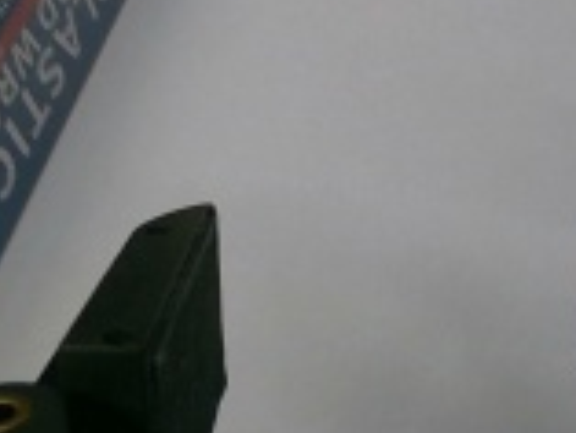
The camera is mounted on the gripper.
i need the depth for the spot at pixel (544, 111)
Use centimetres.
Somewhere near 21.5 centimetres.
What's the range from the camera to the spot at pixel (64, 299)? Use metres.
Depth: 0.206 metres.
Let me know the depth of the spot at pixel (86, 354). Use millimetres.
Around 72 millimetres.
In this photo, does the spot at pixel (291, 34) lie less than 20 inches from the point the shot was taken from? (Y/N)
Y.
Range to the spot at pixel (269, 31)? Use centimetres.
About 24.7 centimetres.
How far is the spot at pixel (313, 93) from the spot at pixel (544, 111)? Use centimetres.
Estimated: 6.5 centimetres.
